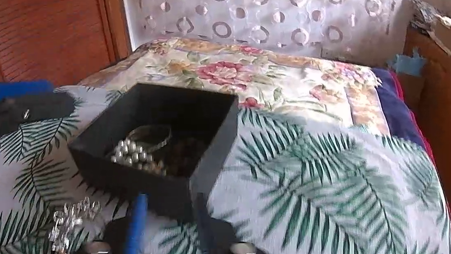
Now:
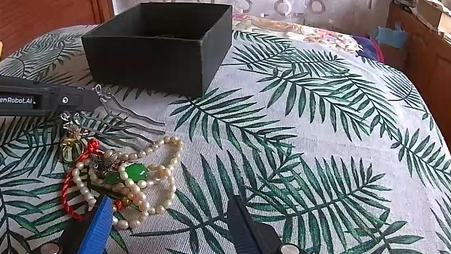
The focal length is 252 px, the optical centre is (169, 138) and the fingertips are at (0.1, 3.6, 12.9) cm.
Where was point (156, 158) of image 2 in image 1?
out of view
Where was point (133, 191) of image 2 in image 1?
out of view
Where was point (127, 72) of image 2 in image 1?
[116, 187]
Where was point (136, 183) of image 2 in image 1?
out of view
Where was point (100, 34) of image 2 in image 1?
[89, 146]
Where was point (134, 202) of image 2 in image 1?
out of view
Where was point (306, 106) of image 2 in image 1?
[307, 234]
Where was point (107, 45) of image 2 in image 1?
[93, 162]
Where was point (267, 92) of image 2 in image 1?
[267, 215]
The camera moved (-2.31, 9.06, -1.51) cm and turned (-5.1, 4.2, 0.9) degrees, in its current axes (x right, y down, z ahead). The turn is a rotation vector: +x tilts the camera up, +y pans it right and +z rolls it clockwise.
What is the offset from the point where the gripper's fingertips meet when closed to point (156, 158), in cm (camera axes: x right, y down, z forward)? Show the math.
Match in image 1: out of view, so can't triangulate
Depth by eye ≈ 18.0 cm
Right of the camera = (x − centre x) × depth ÷ focal length = (156 − 169) × 18.0 ÷ 252 = -0.9 cm
Down from the camera = (y − centre y) × depth ÷ focal length = (158 − 138) × 18.0 ÷ 252 = 1.4 cm
From the fingertips = (right, down, depth) − fingertips = (-0.9, 1.4, 18.0) − (0.1, 3.6, 12.9) = (-1.0, -2.2, 5.1) cm
Would closing now pinch that exact spot? no
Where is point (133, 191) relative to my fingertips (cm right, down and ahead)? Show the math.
Match in image 1: out of view, so can't triangulate
Depth by eye ≈ 14.7 cm
Right of the camera = (x − centre x) × depth ÷ focal length = (133 − 169) × 14.7 ÷ 252 = -2.1 cm
Down from the camera = (y − centre y) × depth ÷ focal length = (191 − 138) × 14.7 ÷ 252 = 3.1 cm
From the fingertips = (right, down, depth) − fingertips = (-2.1, 3.1, 14.7) − (0.1, 3.6, 12.9) = (-2.2, -0.5, 1.8) cm
Would closing now pinch that exact spot? no
